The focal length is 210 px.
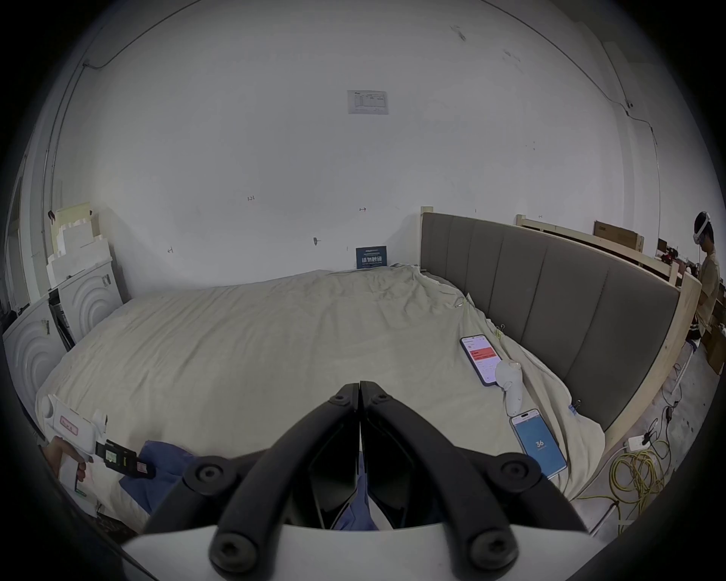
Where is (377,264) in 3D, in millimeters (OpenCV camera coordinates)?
(80, -153, 1256)

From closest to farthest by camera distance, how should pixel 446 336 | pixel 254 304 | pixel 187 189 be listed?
pixel 446 336, pixel 254 304, pixel 187 189

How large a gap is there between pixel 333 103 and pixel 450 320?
3.974 feet

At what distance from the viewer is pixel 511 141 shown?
3.409ft

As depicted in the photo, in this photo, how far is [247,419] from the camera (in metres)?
0.340

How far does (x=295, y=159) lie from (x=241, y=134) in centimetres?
36.7

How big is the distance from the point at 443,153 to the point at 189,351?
60.14 inches

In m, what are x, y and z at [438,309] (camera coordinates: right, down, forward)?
(0.247, 0.062, 0.681)

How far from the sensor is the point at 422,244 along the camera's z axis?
3.645 feet

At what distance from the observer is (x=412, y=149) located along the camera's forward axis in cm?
102.5

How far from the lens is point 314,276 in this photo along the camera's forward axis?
1097 millimetres

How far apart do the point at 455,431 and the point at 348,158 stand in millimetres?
1211

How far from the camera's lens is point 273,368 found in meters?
0.482

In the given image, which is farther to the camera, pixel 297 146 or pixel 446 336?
pixel 297 146

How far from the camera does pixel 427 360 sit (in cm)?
48.4

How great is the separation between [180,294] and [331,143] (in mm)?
1228

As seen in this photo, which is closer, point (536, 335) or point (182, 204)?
point (536, 335)

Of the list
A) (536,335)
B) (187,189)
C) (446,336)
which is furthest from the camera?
(187,189)

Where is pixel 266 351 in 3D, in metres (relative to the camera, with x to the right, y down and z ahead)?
(-0.268, 0.166, 0.540)

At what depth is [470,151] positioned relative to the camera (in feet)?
3.465

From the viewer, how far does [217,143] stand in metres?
0.834

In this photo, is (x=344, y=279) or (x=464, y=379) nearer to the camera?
(x=464, y=379)

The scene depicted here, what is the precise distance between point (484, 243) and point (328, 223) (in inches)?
32.02
